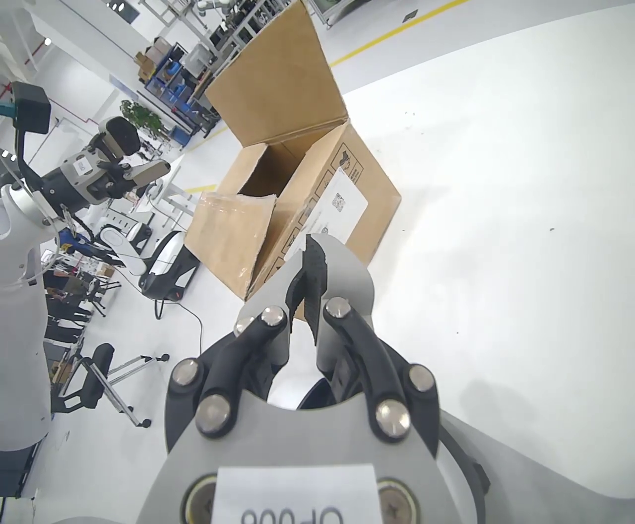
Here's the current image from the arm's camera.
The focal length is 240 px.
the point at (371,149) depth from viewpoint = 0.47 m.
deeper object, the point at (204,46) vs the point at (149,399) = The point at (204,46).
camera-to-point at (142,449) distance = 1.58 m.
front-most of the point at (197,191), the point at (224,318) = The point at (224,318).
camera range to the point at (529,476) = 0.16 m.
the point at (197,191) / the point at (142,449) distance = 3.17 m.
